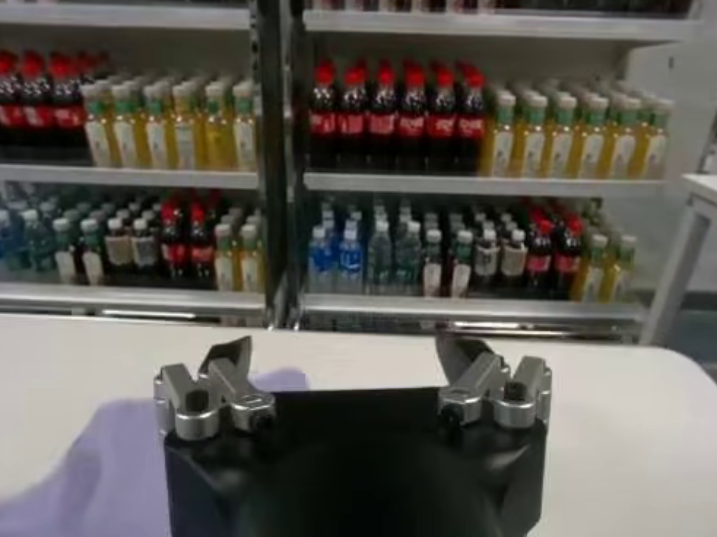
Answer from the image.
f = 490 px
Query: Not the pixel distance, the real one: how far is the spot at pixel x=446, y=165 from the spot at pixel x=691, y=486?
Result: About 38.9 in.
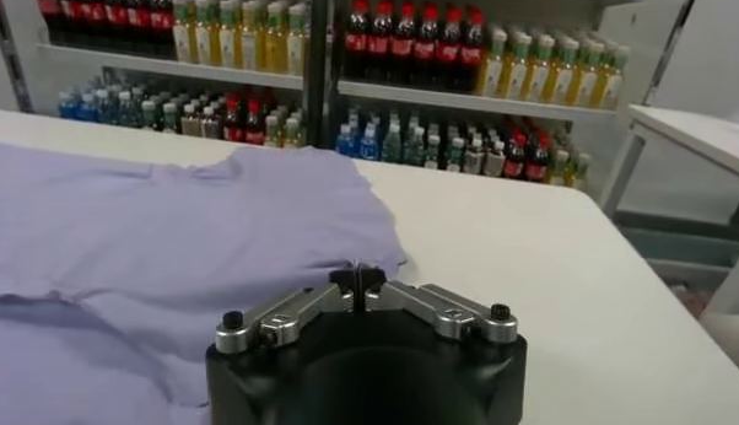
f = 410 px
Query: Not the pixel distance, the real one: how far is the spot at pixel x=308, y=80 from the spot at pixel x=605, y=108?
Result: About 37.0 in.
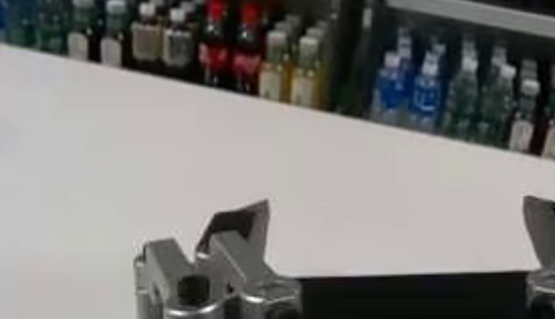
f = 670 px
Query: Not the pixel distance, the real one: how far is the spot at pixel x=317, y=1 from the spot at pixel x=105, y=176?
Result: About 47.3 in.
